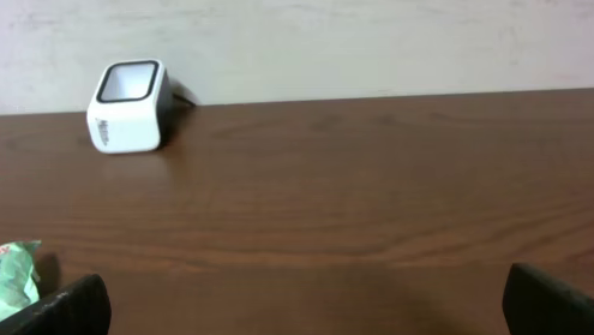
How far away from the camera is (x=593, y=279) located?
287mm

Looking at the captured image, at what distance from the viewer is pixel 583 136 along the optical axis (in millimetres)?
461

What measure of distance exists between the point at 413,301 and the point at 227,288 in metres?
0.140

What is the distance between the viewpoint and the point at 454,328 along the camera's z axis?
26.2 cm

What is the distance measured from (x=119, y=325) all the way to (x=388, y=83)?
0.471 metres

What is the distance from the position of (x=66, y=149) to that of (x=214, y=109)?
0.208 m

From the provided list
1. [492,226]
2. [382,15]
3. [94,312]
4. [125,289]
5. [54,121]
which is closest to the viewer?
[94,312]

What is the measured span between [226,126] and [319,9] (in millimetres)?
208

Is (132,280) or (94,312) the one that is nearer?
(94,312)

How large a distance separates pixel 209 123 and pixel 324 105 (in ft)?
0.563

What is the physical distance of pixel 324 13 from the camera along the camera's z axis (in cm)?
53.7

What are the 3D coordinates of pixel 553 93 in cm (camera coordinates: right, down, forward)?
(37.9, -11.0, 56.9)

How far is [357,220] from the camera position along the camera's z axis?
361 millimetres

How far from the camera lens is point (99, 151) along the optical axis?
0.508m

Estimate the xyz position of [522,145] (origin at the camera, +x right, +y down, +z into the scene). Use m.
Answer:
(0.264, -0.025, 0.452)

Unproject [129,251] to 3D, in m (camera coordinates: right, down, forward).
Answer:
(-0.149, 0.075, 0.346)

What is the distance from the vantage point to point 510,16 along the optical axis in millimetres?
529

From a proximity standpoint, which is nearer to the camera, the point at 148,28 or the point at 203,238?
the point at 203,238

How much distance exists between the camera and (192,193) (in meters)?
0.415

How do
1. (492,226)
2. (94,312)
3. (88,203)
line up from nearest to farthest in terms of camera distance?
(94,312), (492,226), (88,203)

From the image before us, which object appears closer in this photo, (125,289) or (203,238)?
(125,289)

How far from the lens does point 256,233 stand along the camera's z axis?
356 millimetres

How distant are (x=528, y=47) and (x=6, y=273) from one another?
0.655 meters
